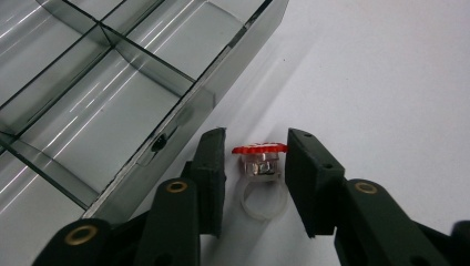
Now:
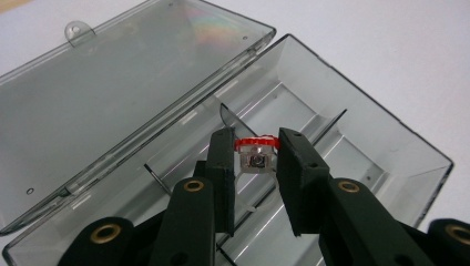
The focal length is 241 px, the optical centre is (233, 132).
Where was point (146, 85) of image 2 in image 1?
out of view
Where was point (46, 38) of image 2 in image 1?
out of view
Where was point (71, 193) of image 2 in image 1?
out of view
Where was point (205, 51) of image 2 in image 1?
out of view
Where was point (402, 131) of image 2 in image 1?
out of view
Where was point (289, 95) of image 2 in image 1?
out of view
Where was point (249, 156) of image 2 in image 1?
moved
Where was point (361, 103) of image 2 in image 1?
out of view
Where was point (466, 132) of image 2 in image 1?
out of view
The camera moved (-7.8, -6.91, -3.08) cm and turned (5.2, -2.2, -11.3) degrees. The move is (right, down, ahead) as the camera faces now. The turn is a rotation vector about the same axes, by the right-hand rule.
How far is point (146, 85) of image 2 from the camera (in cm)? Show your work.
Match in image 1: out of view, so can't triangulate
Estimated depth ≈ 17.7 cm
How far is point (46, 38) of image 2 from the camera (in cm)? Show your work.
Match in image 1: out of view, so can't triangulate
Estimated depth ≈ 18.8 cm
